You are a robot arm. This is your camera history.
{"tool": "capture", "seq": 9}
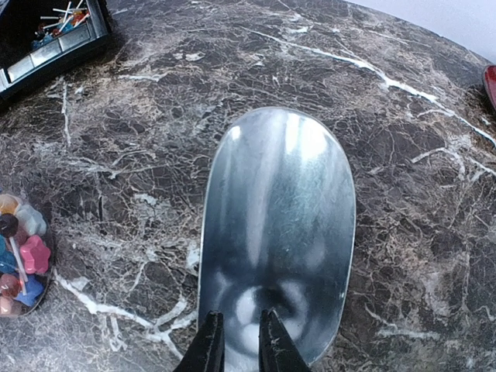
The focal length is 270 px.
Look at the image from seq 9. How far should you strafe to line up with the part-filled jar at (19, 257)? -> left 0.129 meters
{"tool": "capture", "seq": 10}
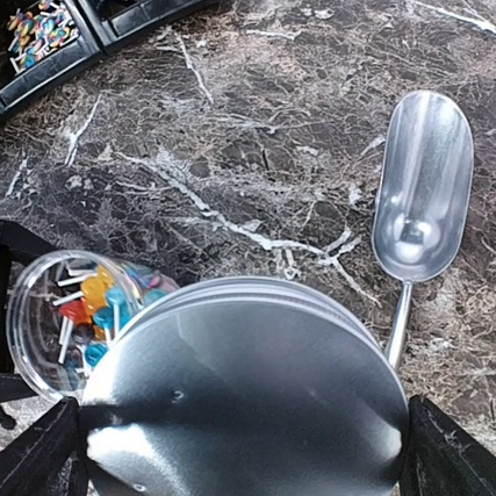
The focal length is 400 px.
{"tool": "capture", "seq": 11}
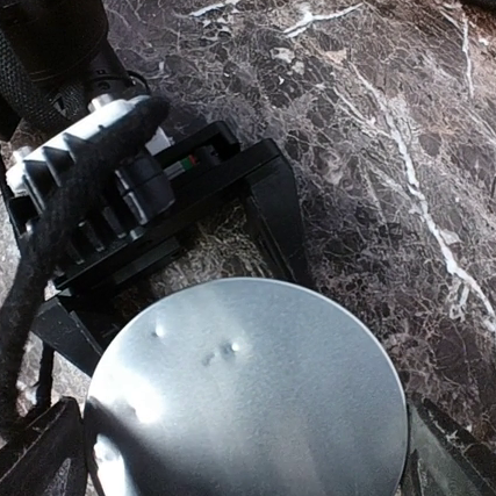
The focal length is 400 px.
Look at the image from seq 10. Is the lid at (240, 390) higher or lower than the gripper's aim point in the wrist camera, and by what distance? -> up 0.016 meters
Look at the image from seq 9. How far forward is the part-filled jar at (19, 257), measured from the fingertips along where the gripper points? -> 0.022 meters
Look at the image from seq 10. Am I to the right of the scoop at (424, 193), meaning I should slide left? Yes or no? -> no
